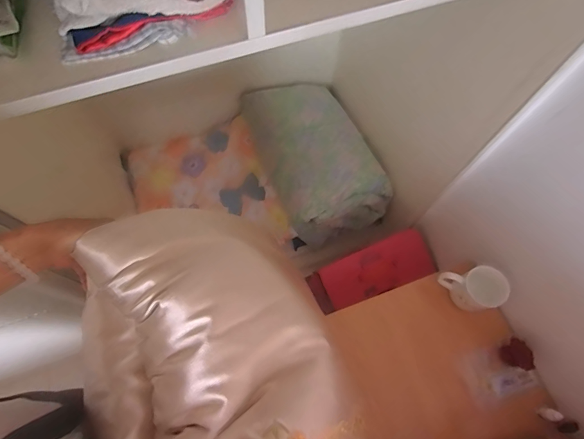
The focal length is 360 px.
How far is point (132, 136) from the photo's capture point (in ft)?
3.871

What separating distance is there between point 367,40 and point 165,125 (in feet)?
2.278

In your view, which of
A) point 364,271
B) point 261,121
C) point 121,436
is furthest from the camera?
point 261,121

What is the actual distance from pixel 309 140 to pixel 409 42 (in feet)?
1.258

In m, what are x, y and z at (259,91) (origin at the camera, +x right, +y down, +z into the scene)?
(-0.111, -0.428, 1.197)

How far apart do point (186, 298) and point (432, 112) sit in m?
0.943

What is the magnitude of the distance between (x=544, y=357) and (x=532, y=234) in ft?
0.907

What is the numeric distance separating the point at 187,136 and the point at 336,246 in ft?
2.112

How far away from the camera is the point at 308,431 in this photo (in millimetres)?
329

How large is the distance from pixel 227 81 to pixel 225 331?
0.976m

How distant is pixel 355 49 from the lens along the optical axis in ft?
3.657

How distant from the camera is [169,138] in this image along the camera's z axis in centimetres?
123.8

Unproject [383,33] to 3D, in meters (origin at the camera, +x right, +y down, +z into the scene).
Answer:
(0.262, -0.531, 1.042)

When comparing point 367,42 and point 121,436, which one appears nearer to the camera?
point 121,436

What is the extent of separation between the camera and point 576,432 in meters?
0.688

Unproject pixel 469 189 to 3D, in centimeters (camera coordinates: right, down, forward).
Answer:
(47.9, -8.1, 99.6)

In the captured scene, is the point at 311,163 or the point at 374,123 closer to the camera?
the point at 311,163

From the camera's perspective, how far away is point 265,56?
109.8cm

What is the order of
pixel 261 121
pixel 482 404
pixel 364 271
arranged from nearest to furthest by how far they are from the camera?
pixel 482 404, pixel 364 271, pixel 261 121

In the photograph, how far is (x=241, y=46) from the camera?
387 millimetres

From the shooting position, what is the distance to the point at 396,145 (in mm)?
1143

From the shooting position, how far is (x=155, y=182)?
4.140ft

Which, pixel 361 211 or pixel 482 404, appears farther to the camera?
pixel 361 211
